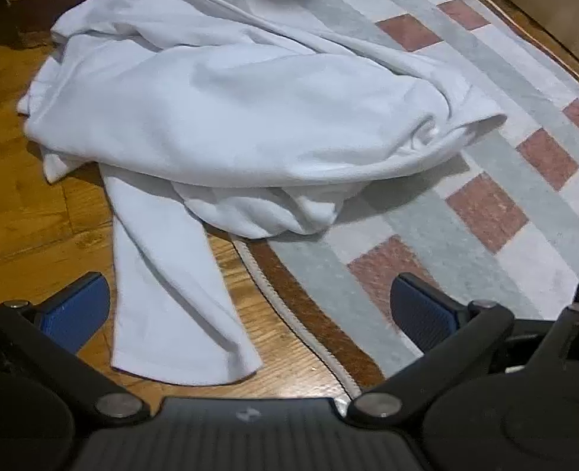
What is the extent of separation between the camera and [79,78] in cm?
36.4

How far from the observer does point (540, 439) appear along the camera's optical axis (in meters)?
0.053

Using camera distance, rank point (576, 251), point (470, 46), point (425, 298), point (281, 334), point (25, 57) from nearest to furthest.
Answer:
point (425, 298) → point (281, 334) → point (576, 251) → point (25, 57) → point (470, 46)

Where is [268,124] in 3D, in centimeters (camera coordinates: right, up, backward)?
(-1.6, 8.4, -33.2)

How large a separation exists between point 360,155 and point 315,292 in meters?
0.109

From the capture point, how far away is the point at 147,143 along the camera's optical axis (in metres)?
0.334

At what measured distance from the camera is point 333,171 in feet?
1.057

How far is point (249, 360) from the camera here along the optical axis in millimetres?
296

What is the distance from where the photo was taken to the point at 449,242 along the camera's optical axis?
37.7 cm

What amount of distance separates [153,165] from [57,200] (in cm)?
10.9

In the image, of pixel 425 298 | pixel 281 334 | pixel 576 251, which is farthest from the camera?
pixel 576 251

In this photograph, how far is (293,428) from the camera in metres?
0.061

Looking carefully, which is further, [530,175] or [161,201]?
[530,175]

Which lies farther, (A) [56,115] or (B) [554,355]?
(A) [56,115]

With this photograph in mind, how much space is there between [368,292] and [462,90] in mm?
190

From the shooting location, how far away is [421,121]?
1.092ft

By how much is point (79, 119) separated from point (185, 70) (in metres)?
0.105

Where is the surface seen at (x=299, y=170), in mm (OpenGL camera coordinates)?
(7, 47, -320)

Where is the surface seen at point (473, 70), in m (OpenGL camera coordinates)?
(0.239, 0.200, -0.505)

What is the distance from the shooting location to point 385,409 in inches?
2.58

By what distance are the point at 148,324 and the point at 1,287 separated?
5.39 inches

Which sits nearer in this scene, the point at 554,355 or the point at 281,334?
the point at 554,355

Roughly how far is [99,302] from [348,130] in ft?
0.806
